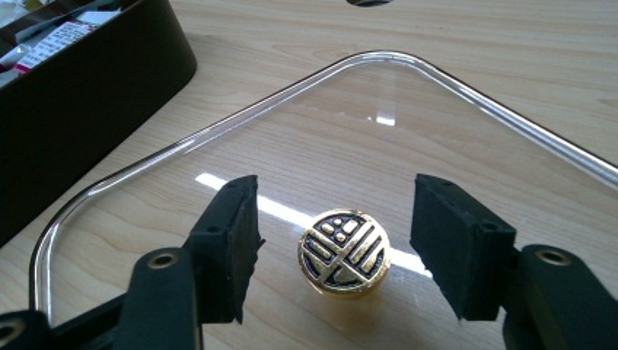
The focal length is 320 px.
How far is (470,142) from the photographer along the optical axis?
0.553 ft

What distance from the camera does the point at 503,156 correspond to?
160 mm

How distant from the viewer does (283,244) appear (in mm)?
149

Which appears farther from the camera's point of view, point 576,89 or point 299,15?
point 299,15

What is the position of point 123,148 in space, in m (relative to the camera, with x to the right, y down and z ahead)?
(-0.125, -0.018, 0.212)

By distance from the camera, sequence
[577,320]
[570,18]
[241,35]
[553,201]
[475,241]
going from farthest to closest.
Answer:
[241,35]
[570,18]
[553,201]
[475,241]
[577,320]

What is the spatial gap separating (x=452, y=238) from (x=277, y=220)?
95 mm

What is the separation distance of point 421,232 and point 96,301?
149mm

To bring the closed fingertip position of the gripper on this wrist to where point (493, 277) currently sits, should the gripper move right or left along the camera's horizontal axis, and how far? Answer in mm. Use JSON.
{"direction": "right", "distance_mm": 33}

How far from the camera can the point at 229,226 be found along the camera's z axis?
0.073 metres

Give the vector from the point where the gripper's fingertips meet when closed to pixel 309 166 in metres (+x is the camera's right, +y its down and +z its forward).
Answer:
(-0.008, -0.011, 0.064)

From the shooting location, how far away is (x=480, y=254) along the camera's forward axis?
69 mm

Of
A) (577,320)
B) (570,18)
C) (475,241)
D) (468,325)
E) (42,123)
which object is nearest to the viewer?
(577,320)

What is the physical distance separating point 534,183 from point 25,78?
25.6 cm

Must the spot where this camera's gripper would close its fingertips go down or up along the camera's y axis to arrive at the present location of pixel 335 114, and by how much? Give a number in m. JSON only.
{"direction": "up", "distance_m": 0.044}

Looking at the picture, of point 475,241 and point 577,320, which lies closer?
point 577,320

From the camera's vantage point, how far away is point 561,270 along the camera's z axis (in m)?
0.060

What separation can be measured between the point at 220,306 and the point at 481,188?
5.18 inches

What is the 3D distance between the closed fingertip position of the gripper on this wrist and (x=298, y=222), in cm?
4.8

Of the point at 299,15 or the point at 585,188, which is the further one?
the point at 299,15

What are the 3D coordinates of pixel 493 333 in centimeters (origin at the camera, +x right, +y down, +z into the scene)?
(6.5, 5.5, 11.0)

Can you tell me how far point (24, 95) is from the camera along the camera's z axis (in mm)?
162

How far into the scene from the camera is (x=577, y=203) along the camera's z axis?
0.139 meters

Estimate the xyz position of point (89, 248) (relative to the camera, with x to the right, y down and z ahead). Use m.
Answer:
(-0.115, 0.039, 0.165)

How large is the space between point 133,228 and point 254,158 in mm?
75

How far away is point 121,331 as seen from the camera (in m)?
0.049

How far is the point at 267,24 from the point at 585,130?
248 mm
